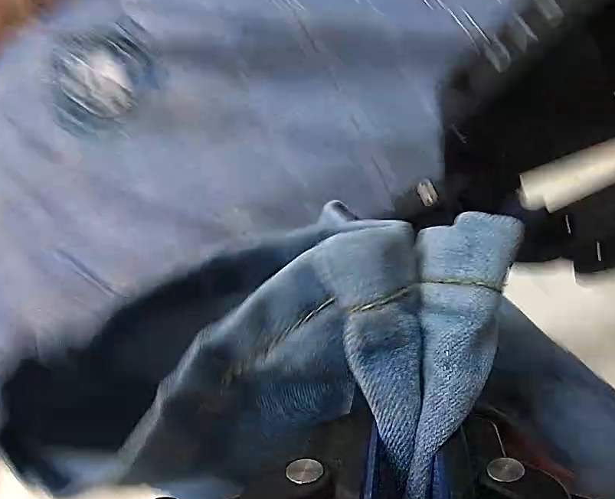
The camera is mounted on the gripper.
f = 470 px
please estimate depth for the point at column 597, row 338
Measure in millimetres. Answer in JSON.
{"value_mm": 276}

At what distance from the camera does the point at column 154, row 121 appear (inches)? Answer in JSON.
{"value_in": 20.2}

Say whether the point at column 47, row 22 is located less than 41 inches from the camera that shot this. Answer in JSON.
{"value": true}

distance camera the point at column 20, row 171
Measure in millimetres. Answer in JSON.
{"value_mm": 562}

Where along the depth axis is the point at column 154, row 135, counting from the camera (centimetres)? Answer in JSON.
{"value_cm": 51.4}

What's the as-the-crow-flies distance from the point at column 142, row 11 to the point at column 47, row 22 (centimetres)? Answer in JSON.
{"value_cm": 16.5}

